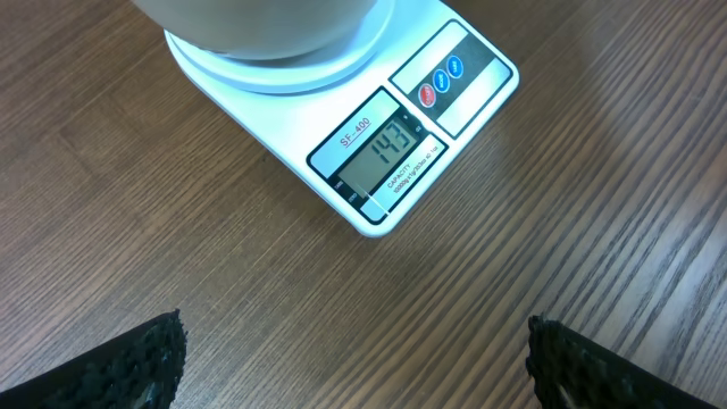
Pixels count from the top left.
In the photo, the display is found to the right of the gripper.
Relative to where the gripper currently aims, the scale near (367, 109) lies 0.00 m right and 0.03 m up.
Per the wrist feed, pointing the jaws at the display needs a move up.
In the pointing direction, the distance still to close between the jaws and the display is 0.14 m.
